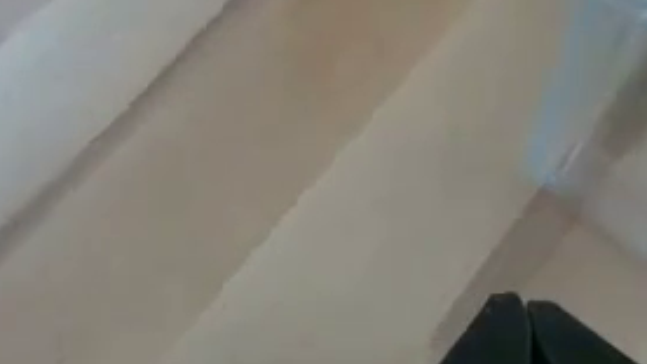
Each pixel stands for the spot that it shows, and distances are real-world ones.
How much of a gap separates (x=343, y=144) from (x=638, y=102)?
0.272 ft

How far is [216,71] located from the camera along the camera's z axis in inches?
8.38

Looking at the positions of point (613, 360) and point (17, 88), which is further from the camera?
point (17, 88)

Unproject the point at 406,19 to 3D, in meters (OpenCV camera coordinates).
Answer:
(0.024, -0.046, 0.216)

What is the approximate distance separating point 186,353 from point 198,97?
6.8cm

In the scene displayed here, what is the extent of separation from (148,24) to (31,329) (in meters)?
0.086

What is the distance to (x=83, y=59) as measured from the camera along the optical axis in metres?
0.217

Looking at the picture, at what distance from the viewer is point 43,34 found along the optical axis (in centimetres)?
22.2

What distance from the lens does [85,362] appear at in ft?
0.604

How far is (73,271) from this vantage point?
19.3 centimetres

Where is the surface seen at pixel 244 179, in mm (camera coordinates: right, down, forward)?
(-19, -1, 199)

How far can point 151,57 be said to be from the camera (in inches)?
8.52

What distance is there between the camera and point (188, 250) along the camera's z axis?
0.632 feet

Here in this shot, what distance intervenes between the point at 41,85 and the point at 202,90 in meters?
0.042

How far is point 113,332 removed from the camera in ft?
0.611

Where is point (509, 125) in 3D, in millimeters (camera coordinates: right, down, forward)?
(51, -15, 201)

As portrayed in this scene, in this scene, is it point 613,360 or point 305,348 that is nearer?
point 613,360

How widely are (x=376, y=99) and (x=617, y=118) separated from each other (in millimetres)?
67

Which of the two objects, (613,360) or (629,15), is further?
(629,15)

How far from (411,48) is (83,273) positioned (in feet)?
0.336

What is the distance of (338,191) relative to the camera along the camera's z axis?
19.6 cm
